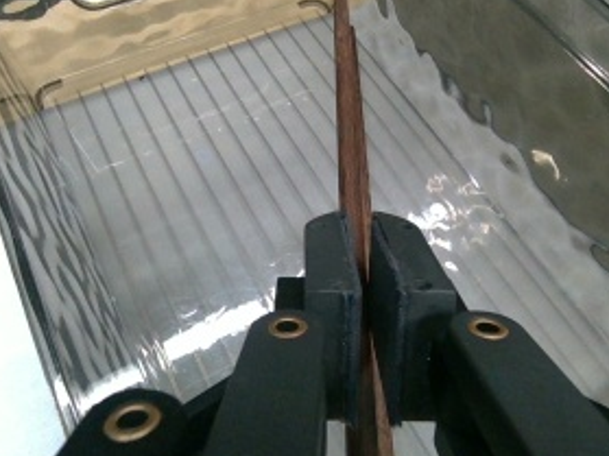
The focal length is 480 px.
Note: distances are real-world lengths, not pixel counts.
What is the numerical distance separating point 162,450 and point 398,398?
4.2 cm

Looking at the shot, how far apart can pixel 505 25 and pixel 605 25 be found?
0.097ft

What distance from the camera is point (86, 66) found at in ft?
0.695

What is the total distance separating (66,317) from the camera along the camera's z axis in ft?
0.351

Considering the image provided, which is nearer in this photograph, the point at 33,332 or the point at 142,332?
the point at 33,332

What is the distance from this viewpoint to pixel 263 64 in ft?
0.732

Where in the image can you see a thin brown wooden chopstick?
[352, 125]

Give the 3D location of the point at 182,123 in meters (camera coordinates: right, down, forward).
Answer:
(-0.053, -0.045, 0.206)

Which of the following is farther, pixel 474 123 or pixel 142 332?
pixel 474 123

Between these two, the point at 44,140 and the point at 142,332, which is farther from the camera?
the point at 44,140

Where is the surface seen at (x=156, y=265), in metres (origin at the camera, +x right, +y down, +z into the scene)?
(-0.055, 0.014, 0.178)

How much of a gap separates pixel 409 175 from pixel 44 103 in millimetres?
161

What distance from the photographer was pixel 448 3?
17.5cm

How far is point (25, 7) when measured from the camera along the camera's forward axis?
183 millimetres

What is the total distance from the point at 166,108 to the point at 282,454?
18.7 centimetres

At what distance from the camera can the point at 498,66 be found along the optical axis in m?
0.164

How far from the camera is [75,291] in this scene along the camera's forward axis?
0.439 ft

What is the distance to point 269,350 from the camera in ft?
0.216
